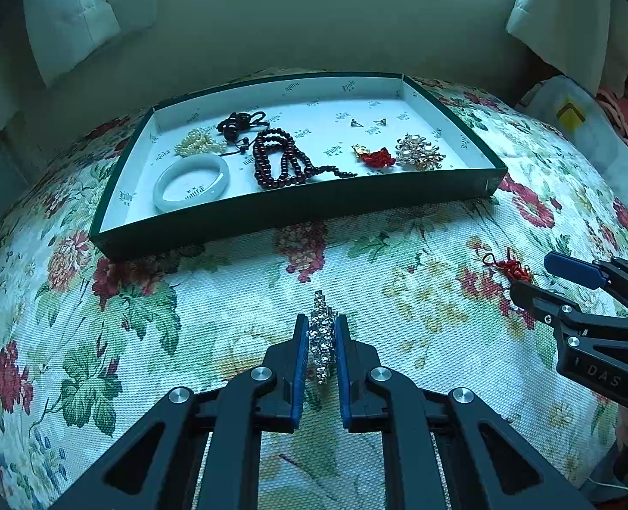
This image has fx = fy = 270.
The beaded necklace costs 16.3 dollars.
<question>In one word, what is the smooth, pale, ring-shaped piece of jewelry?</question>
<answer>bangle</answer>
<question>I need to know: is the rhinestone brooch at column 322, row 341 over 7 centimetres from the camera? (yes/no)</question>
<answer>yes</answer>
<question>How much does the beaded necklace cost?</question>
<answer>16.3 dollars</answer>
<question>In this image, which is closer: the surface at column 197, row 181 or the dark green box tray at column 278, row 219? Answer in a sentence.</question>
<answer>The dark green box tray at column 278, row 219 is closest.</answer>
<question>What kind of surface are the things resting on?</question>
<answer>floral patterned fabric</answer>
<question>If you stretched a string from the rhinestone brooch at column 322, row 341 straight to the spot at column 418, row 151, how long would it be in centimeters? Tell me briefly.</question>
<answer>Around 17.9 centimetres.</answer>
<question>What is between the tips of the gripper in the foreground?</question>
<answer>a sparkly silver jewelry piece</answer>
